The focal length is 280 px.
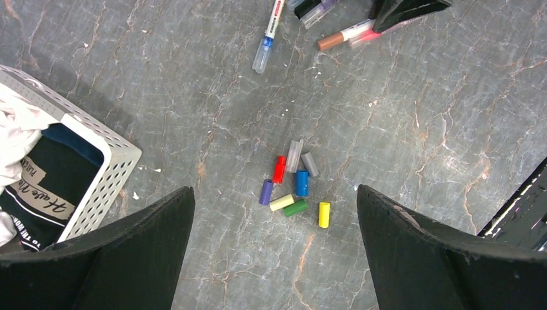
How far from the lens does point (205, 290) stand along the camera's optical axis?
0.37 metres

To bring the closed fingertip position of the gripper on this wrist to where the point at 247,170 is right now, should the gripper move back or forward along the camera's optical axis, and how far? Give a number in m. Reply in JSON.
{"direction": "forward", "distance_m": 0.210}

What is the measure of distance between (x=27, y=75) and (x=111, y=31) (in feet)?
0.38

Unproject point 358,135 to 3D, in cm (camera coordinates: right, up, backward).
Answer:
(10.1, 2.6, -35.0)

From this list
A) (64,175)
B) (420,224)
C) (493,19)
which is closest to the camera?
(420,224)

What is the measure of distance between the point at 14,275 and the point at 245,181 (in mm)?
312

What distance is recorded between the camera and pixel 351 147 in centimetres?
35.1

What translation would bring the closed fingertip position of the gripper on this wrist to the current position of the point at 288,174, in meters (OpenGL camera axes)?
(0.016, -0.005, -0.209)

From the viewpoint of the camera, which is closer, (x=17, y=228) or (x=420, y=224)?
(x=420, y=224)

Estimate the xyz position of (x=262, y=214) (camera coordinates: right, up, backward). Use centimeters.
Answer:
(-2.0, -7.6, -36.3)

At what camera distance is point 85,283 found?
0.07 meters

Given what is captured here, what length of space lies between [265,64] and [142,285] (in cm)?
29.7

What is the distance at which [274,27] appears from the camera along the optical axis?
337mm

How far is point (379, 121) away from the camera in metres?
0.35

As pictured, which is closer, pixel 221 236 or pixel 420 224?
pixel 420 224

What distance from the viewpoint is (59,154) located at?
300 mm

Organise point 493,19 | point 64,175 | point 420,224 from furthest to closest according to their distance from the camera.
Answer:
1. point 493,19
2. point 64,175
3. point 420,224

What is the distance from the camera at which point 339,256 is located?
1.189 feet

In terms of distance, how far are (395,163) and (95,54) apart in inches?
16.09

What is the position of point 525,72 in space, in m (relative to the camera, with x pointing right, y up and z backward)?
(0.301, 0.101, -0.336)

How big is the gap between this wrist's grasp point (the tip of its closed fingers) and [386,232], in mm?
62

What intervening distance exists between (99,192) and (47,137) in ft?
0.26

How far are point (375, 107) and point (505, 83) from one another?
160 mm

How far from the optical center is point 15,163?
0.30 meters

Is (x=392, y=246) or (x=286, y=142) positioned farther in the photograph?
(x=286, y=142)

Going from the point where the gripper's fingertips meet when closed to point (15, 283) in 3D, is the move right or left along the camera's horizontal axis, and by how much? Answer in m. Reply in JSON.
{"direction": "left", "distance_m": 0.045}

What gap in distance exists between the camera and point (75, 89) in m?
0.36
